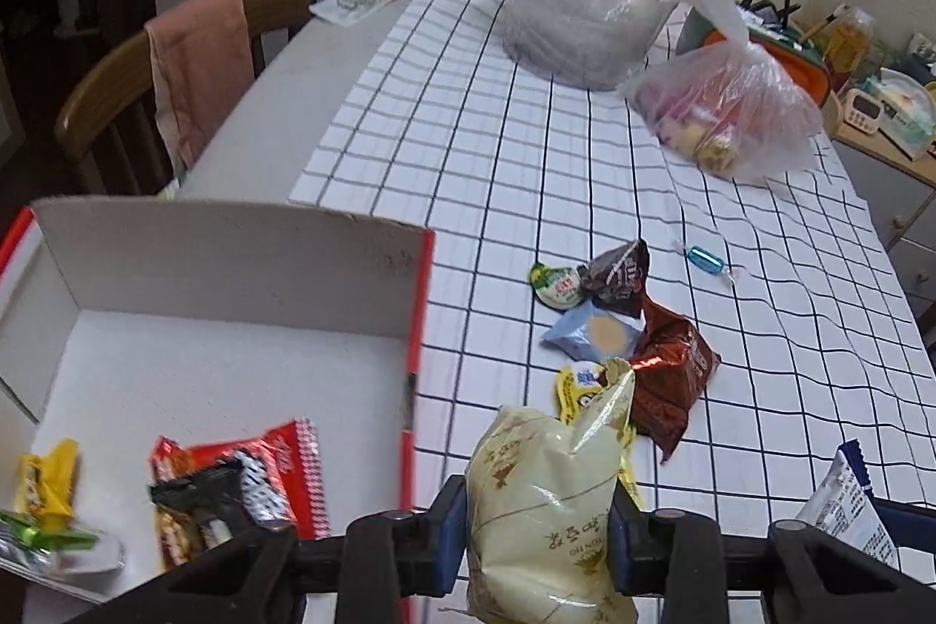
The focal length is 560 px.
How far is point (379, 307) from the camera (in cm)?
34.7
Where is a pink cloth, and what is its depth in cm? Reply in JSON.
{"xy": [203, 71], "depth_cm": 58.9}
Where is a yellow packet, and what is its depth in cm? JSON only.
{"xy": [577, 382], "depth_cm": 38.4}
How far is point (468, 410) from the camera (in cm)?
36.3
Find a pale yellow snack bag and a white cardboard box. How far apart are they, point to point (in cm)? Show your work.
Pale yellow snack bag: at (540, 479), depth ≈ 12.5 cm
White cardboard box: at (124, 322), depth ≈ 32.6 cm
Gap across the image ≈ 30.5 cm
Depth gap = 32.6 - 12.5 = 20.1 cm
Total distance = √(gap across the image² + depth gap²) = √(30.5² + 20.1²) = 36.5 cm
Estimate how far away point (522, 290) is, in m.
0.431
